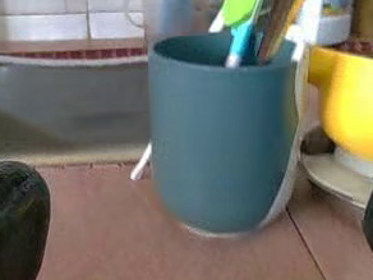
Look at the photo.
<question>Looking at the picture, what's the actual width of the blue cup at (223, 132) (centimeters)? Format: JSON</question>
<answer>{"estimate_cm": 7.7}</answer>
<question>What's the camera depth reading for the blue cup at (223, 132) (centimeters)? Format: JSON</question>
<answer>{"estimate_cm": 24.4}</answer>
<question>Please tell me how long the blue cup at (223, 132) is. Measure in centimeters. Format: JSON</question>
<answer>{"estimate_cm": 11.6}</answer>
